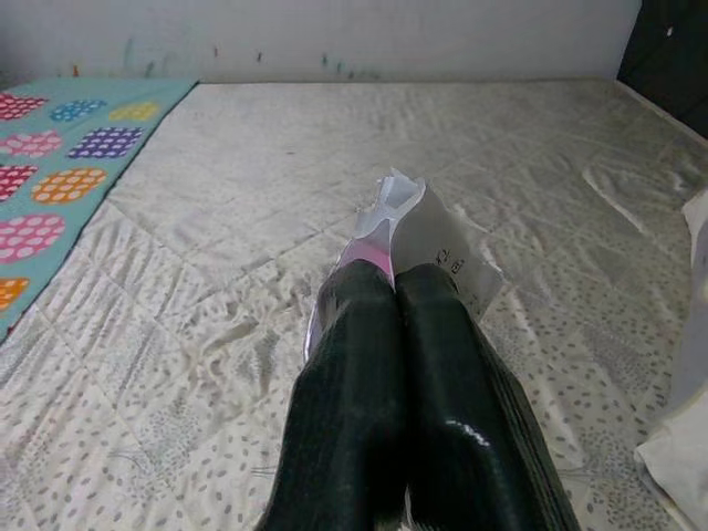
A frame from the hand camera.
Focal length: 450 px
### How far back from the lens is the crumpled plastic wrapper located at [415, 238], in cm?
10.7 centimetres.

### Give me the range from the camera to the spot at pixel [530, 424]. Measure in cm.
6.8 centimetres.

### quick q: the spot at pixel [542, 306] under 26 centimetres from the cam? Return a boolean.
False

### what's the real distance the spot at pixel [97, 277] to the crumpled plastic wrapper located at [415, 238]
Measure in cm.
66.1 centimetres.

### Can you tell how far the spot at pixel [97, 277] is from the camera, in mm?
649 millimetres.

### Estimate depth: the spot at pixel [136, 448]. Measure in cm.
45.2 centimetres.

